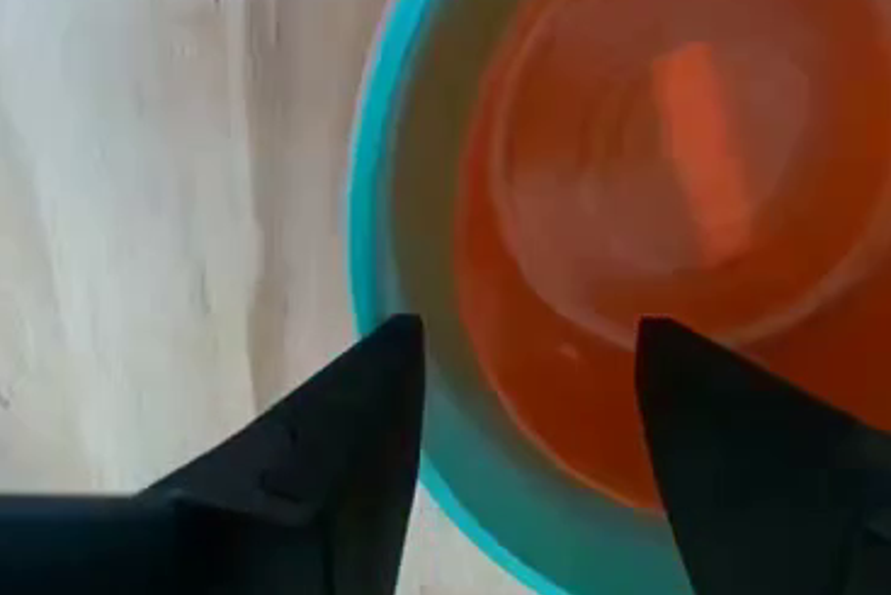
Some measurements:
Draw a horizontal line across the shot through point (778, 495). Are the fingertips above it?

Yes.

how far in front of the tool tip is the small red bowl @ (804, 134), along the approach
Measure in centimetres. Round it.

It's 7 centimetres.

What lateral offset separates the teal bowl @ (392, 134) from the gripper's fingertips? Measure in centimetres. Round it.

I'd say 2 centimetres left.

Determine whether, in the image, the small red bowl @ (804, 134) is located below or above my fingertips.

In the image, the small red bowl @ (804, 134) is above the fingertips.

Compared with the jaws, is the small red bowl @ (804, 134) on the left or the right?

Right!

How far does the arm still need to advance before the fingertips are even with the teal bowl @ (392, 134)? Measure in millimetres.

10 millimetres ahead.

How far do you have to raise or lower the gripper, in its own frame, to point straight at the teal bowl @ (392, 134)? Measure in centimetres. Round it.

You'd move 3 centimetres up.

